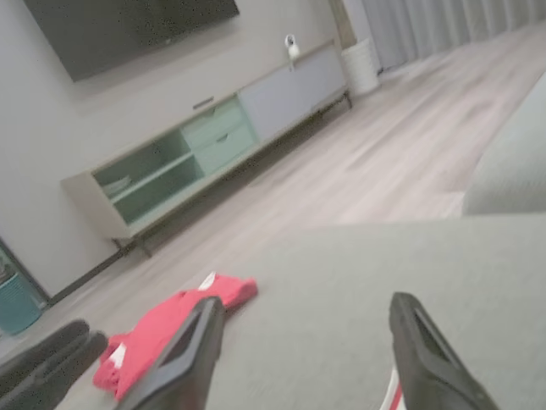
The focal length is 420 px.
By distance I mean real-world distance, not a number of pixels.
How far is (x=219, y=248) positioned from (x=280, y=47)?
2.04 m

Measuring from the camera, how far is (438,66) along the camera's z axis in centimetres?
326.5

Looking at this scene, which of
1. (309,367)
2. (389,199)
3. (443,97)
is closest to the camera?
(309,367)

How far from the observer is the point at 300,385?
11.38 inches

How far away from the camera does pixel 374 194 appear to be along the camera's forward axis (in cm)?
157.8

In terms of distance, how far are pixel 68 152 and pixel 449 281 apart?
239.2 cm

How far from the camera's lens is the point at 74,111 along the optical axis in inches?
93.72

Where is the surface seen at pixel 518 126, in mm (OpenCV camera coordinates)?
(363, -116, 616)

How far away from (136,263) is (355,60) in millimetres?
2324

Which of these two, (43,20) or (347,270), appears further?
(43,20)

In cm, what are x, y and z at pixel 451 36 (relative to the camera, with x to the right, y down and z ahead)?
(150.5, -140.4, 366.0)

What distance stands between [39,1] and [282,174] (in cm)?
144.7

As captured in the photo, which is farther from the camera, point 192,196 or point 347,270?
point 192,196

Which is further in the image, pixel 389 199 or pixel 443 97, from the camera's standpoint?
pixel 443 97

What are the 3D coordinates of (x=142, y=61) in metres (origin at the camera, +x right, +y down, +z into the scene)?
(-0.757, -0.824, 2.648)

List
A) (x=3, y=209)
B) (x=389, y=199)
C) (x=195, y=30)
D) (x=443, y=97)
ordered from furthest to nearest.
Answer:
(x=195, y=30)
(x=443, y=97)
(x=3, y=209)
(x=389, y=199)

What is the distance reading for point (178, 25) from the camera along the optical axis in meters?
2.70

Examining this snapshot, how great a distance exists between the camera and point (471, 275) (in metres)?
0.31

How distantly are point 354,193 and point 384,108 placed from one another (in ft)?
4.31

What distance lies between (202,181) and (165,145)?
0.28 m

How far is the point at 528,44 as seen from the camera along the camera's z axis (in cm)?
263.5

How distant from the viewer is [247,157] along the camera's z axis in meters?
2.62

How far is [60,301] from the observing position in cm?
222.1
